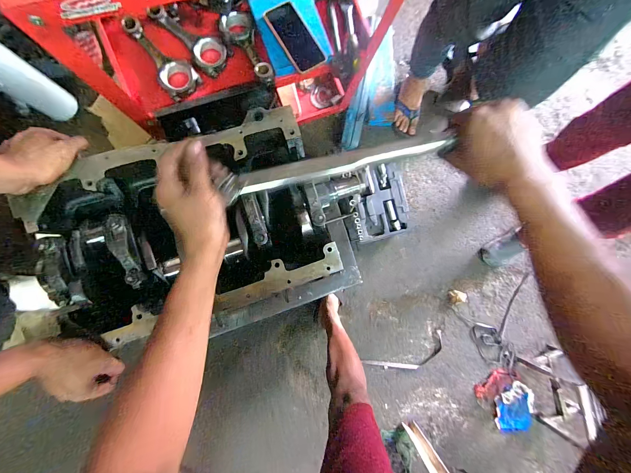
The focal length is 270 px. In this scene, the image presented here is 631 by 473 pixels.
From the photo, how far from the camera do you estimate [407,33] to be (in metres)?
1.160

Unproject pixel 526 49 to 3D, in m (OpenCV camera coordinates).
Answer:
(0.475, -0.420, 0.603)

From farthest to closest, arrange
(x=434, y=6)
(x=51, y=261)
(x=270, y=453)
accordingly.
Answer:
(x=270, y=453) → (x=434, y=6) → (x=51, y=261)

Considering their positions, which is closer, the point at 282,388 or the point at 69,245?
the point at 69,245

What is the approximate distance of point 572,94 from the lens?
1.258m

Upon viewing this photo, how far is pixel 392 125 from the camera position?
111.8 centimetres

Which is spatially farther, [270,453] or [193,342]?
[270,453]

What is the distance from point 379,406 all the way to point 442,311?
48.7 centimetres

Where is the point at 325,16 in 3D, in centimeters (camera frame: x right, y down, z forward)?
(2.6, -58.1, 70.7)

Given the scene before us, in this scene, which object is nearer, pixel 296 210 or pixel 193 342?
pixel 193 342

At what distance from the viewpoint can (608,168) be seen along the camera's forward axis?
132.1cm

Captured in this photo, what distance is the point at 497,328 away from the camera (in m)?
1.229

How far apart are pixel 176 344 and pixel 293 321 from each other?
0.874m

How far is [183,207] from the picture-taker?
0.296 meters

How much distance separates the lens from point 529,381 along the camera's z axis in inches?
46.47

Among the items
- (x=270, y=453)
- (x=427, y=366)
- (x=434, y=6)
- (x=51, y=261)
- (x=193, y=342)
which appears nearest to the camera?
(x=193, y=342)

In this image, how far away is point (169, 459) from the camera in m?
0.265

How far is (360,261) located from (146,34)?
0.955 m

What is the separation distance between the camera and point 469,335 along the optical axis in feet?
3.983

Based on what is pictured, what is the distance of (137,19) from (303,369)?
1.219 metres

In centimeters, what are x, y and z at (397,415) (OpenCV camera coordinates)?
(35.4, 77.1, 115.1)

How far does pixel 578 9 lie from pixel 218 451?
1618 mm

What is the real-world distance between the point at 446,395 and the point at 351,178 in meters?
1.179
